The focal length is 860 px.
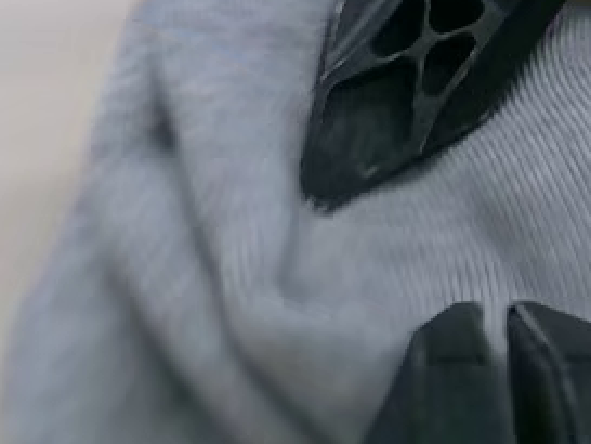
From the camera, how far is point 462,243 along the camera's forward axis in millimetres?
117

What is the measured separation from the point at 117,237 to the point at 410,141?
45mm

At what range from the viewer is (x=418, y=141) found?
4.95 inches

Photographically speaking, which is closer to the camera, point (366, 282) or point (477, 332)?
point (477, 332)

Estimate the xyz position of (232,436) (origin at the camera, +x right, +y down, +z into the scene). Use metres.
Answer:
(-0.007, 0.024, 0.096)

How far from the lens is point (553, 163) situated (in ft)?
0.392

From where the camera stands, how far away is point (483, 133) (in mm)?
128

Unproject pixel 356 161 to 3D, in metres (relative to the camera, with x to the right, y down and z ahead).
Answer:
(0.009, -0.009, 0.126)

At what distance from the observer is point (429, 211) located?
122mm

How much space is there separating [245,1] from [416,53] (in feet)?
0.094

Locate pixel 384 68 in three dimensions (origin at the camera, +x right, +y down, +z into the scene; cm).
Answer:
(1.4, -2.4, 13.1)

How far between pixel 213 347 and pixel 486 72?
6.2 cm

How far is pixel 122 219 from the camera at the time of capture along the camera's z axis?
111 millimetres

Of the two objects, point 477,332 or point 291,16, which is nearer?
point 477,332

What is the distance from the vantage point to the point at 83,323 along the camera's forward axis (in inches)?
4.28

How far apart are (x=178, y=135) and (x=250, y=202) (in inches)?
0.64

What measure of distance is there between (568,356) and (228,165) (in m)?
0.055

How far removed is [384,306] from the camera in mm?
107

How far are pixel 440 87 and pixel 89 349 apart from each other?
0.209 feet

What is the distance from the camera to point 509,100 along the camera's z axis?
0.425ft
